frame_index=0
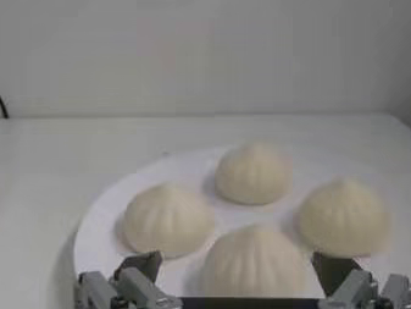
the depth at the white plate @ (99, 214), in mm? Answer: 369 mm.
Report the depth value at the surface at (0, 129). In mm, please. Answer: 629 mm.
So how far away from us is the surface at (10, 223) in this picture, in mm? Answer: 412 mm.
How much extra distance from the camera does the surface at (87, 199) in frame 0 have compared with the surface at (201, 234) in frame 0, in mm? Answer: 102 mm.
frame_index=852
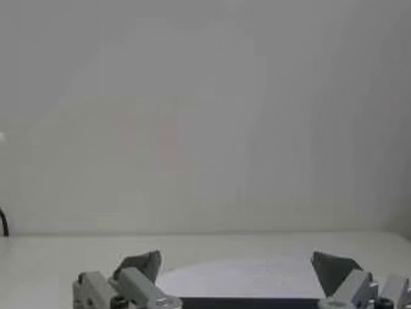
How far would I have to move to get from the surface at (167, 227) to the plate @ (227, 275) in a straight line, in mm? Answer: 256 mm.
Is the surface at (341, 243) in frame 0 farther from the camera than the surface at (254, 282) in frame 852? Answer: No.
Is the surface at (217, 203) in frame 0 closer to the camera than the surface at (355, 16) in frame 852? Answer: Yes.
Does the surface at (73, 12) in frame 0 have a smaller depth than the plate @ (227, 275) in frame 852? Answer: No.
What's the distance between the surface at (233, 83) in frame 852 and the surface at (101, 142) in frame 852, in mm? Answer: 237 mm.
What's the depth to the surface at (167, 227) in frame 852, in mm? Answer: 682 mm.
